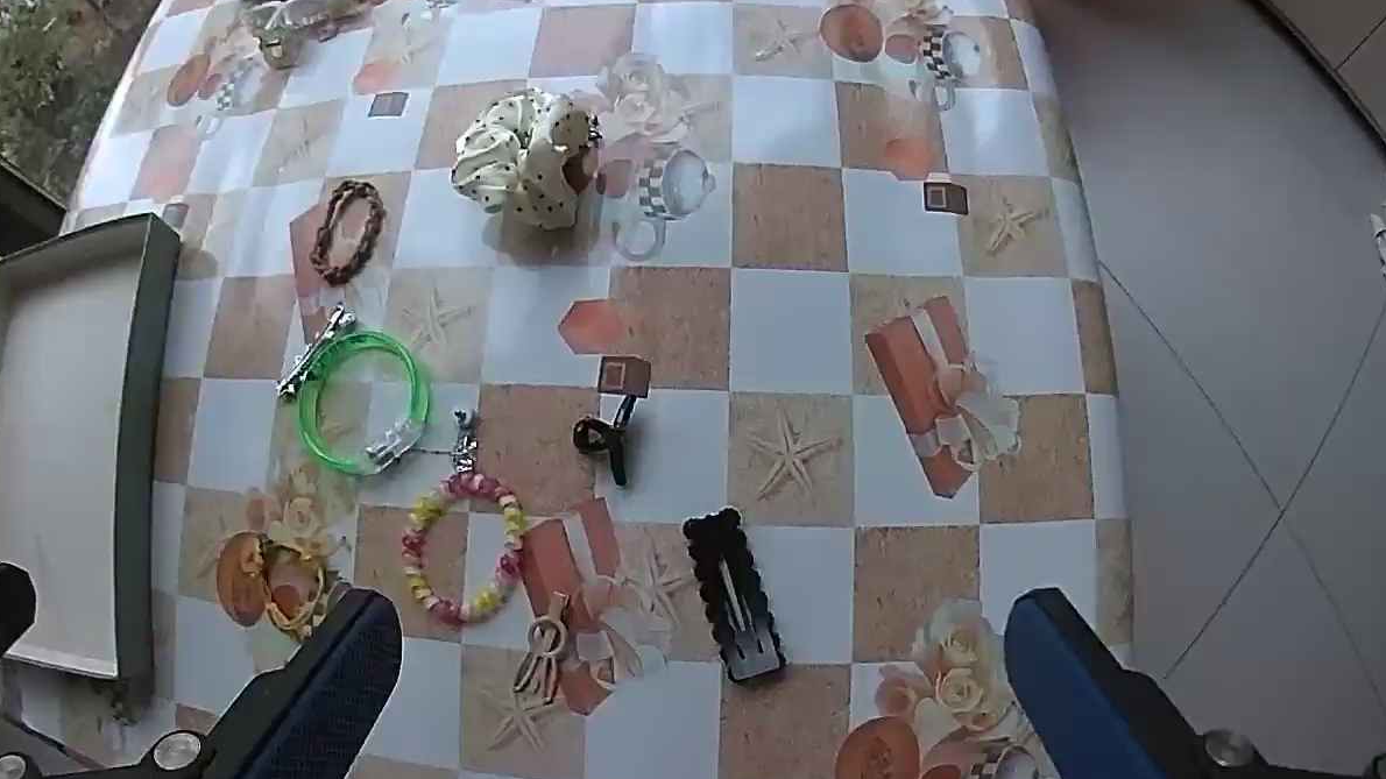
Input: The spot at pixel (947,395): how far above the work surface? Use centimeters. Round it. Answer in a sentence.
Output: Measured up from the work surface, the spot at pixel (947,395) is at 0 cm.
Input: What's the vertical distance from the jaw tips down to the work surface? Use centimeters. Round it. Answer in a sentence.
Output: The tool tip's height over the work surface is 21 cm.
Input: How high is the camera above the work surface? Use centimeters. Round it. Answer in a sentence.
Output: The camera is 35 cm above the work surface.
